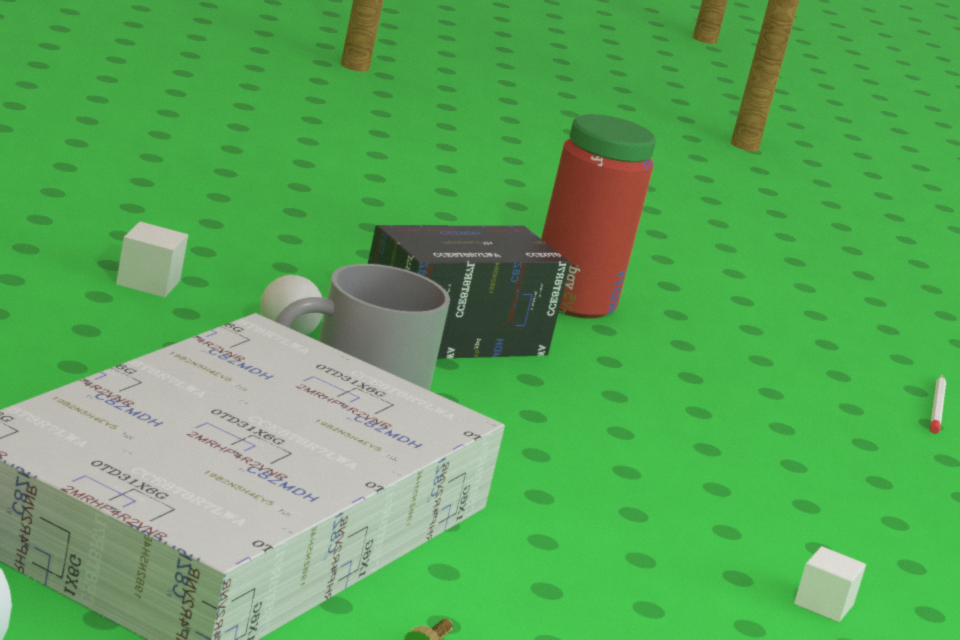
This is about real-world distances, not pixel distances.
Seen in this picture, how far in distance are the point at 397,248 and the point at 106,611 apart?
45.5 centimetres

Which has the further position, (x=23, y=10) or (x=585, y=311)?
(x=23, y=10)

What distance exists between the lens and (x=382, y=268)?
4.996 ft

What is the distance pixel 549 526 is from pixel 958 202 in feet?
3.10

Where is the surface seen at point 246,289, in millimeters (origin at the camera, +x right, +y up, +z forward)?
(-164, 21, 1646)

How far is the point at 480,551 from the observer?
1357mm

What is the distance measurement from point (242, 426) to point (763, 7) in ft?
5.34

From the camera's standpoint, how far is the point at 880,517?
1520 mm

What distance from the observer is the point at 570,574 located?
1354 millimetres

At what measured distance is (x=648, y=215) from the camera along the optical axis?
198.8 cm

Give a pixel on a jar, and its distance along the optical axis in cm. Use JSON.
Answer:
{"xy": [598, 209], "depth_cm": 169.5}

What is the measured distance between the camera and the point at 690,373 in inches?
66.11

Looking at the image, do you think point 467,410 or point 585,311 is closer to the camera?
point 467,410

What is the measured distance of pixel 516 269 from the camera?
1604 millimetres

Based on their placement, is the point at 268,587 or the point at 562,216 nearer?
the point at 268,587

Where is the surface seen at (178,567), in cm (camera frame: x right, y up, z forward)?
(-15.0, -12.3, 116.7)

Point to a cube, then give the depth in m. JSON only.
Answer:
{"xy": [152, 259], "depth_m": 1.594}

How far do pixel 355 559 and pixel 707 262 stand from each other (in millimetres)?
703

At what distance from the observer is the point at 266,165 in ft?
6.22
